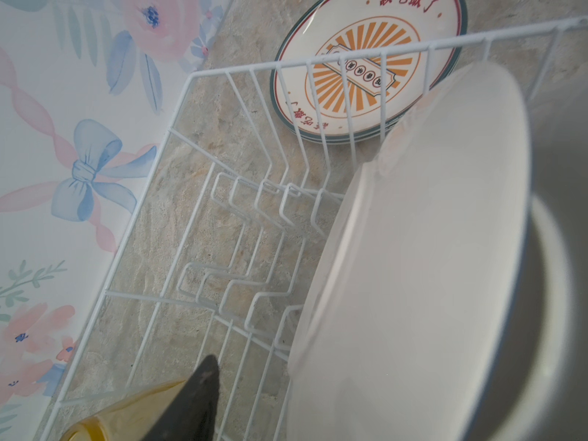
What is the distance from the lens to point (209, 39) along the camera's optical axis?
1.566ft

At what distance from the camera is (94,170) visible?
1.205 feet

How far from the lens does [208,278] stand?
300 mm

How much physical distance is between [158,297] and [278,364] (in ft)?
0.63

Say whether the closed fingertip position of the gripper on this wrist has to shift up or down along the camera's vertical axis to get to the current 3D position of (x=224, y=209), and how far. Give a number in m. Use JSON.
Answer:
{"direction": "up", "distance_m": 0.066}

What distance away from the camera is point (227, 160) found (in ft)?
1.13

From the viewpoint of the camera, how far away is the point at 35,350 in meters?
0.35

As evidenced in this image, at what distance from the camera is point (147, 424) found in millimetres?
183

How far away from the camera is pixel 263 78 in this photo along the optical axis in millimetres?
362

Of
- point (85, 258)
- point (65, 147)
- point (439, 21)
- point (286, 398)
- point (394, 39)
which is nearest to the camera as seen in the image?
point (286, 398)

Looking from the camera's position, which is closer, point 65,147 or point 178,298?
point 178,298

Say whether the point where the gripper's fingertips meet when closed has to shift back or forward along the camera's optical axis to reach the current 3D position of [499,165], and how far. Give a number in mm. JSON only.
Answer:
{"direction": "back", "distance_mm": 30}

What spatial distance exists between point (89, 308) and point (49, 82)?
31.9cm

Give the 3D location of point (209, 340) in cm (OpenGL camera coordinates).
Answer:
(-9.7, -12.9, -27.4)

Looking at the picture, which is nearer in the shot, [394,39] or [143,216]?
[394,39]

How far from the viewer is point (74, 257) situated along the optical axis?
36.6 cm

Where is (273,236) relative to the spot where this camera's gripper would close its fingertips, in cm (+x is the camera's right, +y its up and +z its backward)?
(-1.8, 3.6, -18.7)

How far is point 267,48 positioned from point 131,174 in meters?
0.29

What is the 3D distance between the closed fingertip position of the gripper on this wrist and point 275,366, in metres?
0.17

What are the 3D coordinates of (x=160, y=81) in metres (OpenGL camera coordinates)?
(-0.231, 0.223, -0.420)

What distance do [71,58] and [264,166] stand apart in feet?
0.96

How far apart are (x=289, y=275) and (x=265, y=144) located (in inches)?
6.45

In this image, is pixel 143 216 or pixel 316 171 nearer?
pixel 316 171

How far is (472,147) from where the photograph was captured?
2.72 inches

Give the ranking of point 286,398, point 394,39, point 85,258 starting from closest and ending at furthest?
point 286,398 → point 394,39 → point 85,258

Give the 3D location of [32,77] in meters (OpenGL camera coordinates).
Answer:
(-0.325, 0.165, -0.293)

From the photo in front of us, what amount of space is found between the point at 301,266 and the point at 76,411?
0.38 meters
